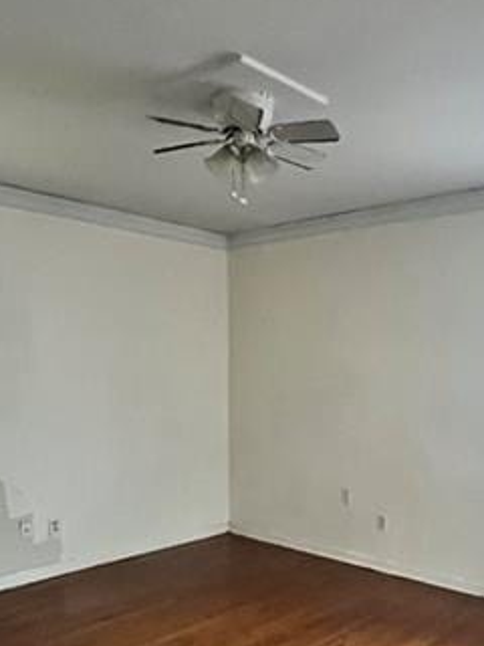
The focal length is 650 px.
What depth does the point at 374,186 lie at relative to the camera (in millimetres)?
3943

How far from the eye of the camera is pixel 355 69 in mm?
2475

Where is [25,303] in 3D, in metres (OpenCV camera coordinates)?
(-1.29, -0.06, 4.21)

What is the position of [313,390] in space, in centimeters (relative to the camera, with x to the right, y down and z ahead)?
(53, 52, 472)

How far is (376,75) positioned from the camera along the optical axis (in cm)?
251

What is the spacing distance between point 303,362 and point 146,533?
5.66ft

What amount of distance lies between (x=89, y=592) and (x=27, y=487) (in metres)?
0.78

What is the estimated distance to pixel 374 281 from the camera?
4410mm

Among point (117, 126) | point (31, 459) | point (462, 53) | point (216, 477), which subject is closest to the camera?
point (462, 53)

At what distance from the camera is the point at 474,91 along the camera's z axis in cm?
261

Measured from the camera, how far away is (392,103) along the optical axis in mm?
2749

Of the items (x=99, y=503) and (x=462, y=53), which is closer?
(x=462, y=53)

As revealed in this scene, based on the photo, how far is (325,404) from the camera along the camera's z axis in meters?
4.63

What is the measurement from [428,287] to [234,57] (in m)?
2.17

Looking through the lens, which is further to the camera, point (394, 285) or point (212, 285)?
point (212, 285)

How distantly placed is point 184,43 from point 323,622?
2716 millimetres

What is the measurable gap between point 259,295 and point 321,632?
107 inches

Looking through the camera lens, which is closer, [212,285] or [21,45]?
[21,45]

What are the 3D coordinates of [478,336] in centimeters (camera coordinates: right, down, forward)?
(143, 9, 385)

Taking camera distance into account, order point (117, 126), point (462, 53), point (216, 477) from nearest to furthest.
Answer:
point (462, 53) → point (117, 126) → point (216, 477)

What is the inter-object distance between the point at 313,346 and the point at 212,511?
161 cm

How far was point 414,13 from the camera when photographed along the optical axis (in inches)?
82.8

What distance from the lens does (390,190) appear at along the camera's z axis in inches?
158
